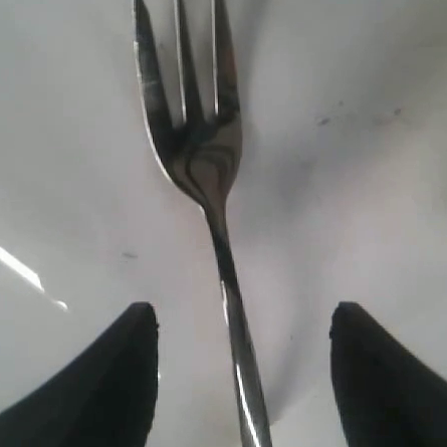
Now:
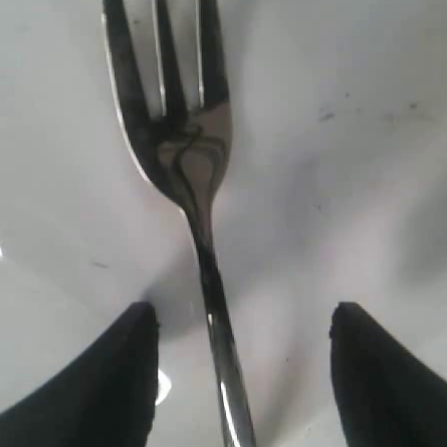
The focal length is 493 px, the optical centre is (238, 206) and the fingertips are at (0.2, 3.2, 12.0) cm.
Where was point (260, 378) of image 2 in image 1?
[269, 353]
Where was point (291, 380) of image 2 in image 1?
[296, 354]
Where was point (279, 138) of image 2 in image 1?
[282, 142]
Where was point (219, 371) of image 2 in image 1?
[234, 354]
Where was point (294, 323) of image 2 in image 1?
[298, 305]
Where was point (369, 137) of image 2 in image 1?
[359, 139]
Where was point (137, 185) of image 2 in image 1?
[159, 184]
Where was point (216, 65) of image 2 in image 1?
[229, 83]
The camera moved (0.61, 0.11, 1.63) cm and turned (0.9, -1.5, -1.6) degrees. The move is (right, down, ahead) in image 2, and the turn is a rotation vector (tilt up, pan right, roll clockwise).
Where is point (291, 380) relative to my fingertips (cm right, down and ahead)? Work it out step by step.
Same point in image 1: (296, 354)
Lens distortion: small
Corrected for the turn = (296, 354) rotated by (-0.9, 1.5, 1.6) degrees = (305, 365)
Shift in y = 365 - 380 = -15 px
Pixels from centre = 365 - 206 = 159 px
Depth = (focal length * move down - pixels from centre * move ahead) / shift = (493 * 0.11 - 159 * 1.63) / (-15) = (54.23 - 259.17) / (-15) = -204.94 / (-15) = 13.7 cm
Right of the camera = (x - centre x) * depth / focal length = (291 - 238) * 13.7 / 493 = 1.5 cm
Down from the camera = (y - centre y) * depth / focal length = (380 - 206) * 13.7 / 493 = 4.8 cm
From the fingertips = (right, down, depth) - fingertips = (1.5, 4.8, 13.7) - (0.2, 3.2, 12.0) = (1.3, 1.6, 1.7) cm
Between the fingers? no
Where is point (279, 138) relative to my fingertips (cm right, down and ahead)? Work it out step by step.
Same point in image 1: (282, 142)
Lens distortion: small
Corrected for the turn = (282, 142) rotated by (-0.9, 1.5, 1.6) degrees = (297, 151)
Shift in x = 297 - 279 = 18 px
Pixels from centre = 297 - 238 = 59 px
Depth = (focal length * move right - pixels from centre * move ahead) / shift = (493 * 0.61 - 59 * 1.63) / 18 = (300.73 - 96.17) / 18 = 204.56 / 18 = 11.4 cm
Right of the camera = (x - centre x) * depth / focal length = (279 - 238) * 11.4 / 493 = 0.9 cm
Down from the camera = (y - centre y) * depth / focal length = (138 - 206) * 11.4 / 493 = -1.6 cm
From the fingertips = (right, down, depth) - fingertips = (0.9, -1.6, 11.4) - (0.2, 3.2, 12.0) = (0.7, -4.8, -0.6) cm
Between the fingers? no
